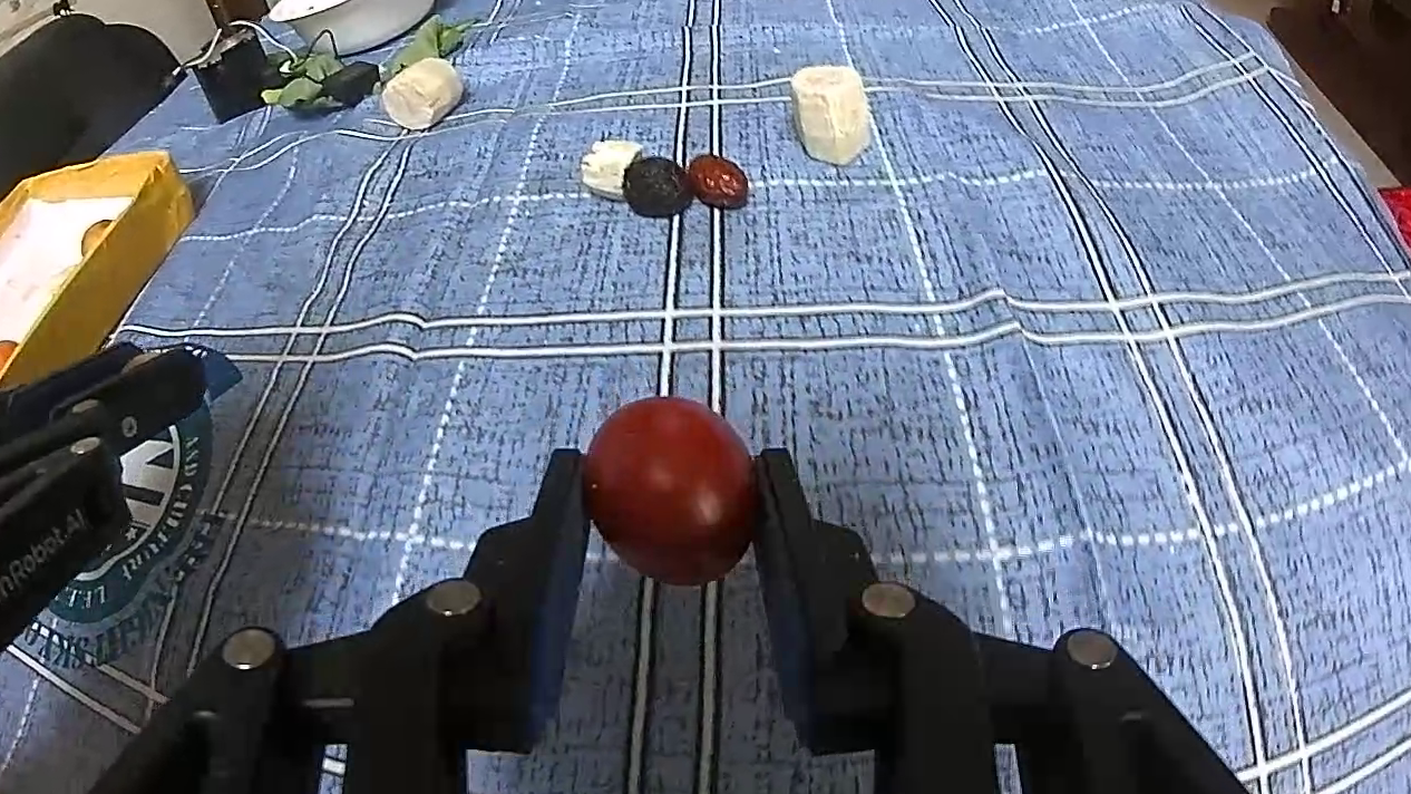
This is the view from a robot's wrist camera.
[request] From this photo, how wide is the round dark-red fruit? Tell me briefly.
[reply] Just about 2.6 centimetres.
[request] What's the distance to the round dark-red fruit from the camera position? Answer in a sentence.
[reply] That's 9.7 centimetres.
